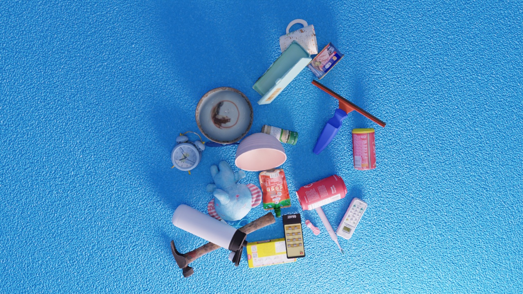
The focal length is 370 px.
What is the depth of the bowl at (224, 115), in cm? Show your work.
Edge pixels: (195, 115), (253, 115)
Real span ≈ 16.7 cm
Span in the image = 253 − 195 = 58 px
Depth = focal length × real span / span in the image = 370 × 16.7 / 58 = 106.5 cm
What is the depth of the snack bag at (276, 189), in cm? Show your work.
Edge pixels: (271, 169), (278, 217)
Real span ≈ 14.9 cm
Span in the image = √((278 − 271)² + (217 − 169)²) = 49 px
Depth = focal length × real span / span in the image = 370 × 14.9 / 49 = 112.5 cm
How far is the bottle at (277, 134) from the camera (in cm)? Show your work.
Edge pixels: (261, 130), (297, 139)
Real span ≈ 11.1 cm
Span in the image = √((297 − 261)² + (139 − 130)²) = 37 px
Depth = focal length × real span / span in the image = 370 × 11.1 / 37 = 111.0 cm
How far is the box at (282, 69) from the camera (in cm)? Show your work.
Edge pixels: (306, 50), (257, 103)
Real span ≈ 19.9 cm
Span in the image = √((306 − 257)² + (103 − 50)²) = 72 px
Depth = focal length × real span / span in the image = 370 × 19.9 / 72 = 102.3 cm
